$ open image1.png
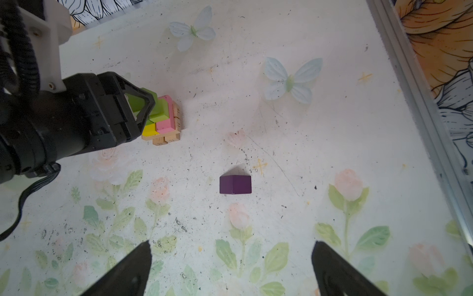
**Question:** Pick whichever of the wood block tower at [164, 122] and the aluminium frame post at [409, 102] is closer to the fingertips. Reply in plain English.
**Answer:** The wood block tower is nearest.

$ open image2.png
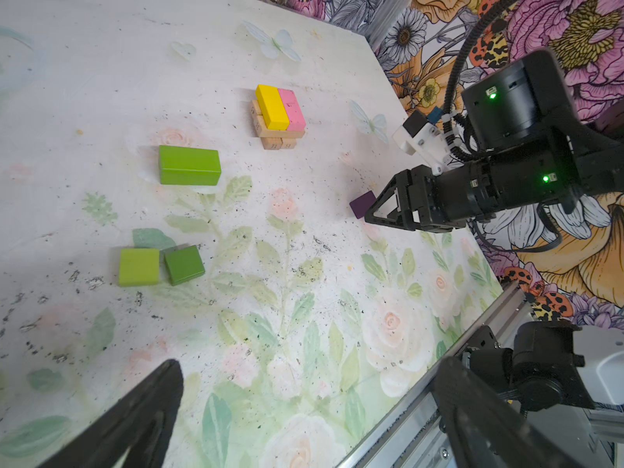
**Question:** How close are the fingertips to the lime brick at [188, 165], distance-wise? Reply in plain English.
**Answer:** roughly 257 mm

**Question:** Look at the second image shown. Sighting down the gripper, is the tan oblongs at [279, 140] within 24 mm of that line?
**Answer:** No.

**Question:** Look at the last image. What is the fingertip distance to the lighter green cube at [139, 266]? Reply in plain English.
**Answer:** 212 mm, roughly.

